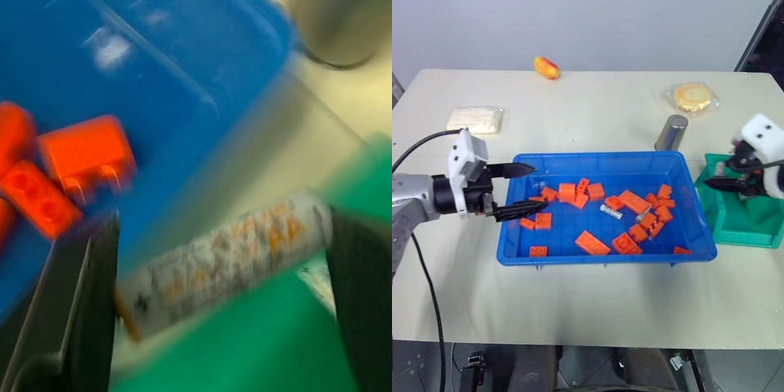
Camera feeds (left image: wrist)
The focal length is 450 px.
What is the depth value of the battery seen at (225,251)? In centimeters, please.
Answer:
9.2 cm
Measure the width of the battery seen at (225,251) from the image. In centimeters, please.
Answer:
1.4 cm
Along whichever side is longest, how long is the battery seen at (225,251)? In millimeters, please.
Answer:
48 mm
